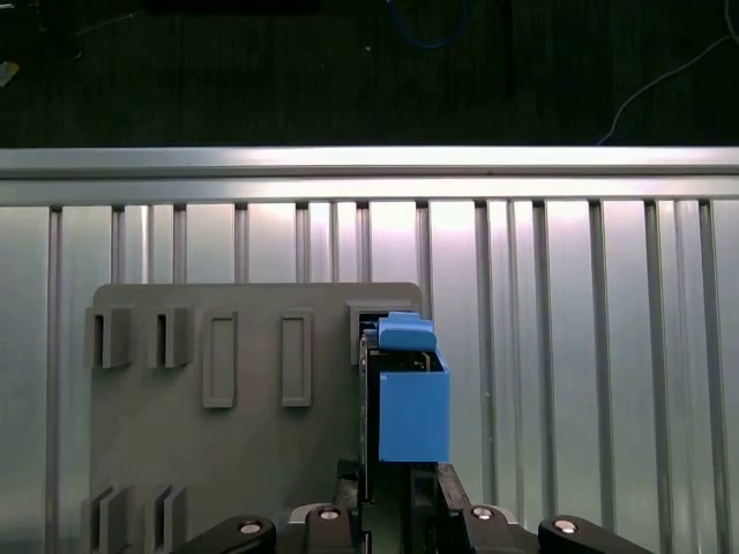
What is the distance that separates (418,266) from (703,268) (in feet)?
0.66

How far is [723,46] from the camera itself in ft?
4.08

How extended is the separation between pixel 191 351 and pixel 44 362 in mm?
96

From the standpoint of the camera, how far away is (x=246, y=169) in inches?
11.75

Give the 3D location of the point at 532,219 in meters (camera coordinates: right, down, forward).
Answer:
(0.111, -0.043, 0.312)

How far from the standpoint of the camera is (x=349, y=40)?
1158 mm

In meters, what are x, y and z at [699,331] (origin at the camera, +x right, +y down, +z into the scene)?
(0.228, 0.034, 0.312)

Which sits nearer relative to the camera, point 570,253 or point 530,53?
point 570,253

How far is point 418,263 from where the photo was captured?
304 mm

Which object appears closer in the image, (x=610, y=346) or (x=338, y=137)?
(x=610, y=346)

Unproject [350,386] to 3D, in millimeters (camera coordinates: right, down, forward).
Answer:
(-12, 65, 288)

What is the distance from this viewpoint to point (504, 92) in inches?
46.58

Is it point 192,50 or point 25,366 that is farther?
point 192,50

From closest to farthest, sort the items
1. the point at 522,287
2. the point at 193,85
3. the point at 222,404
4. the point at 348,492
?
the point at 348,492, the point at 222,404, the point at 522,287, the point at 193,85

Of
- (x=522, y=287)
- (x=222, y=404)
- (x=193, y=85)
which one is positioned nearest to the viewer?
(x=222, y=404)

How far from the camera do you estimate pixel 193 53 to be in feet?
3.71

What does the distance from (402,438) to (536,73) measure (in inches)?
51.02

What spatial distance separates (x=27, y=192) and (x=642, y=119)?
138.1 cm

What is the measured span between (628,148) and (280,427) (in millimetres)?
298

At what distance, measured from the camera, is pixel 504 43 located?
46.85 inches

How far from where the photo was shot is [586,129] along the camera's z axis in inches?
47.19

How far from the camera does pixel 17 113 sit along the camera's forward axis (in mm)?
1101

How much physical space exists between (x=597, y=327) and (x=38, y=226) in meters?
0.37
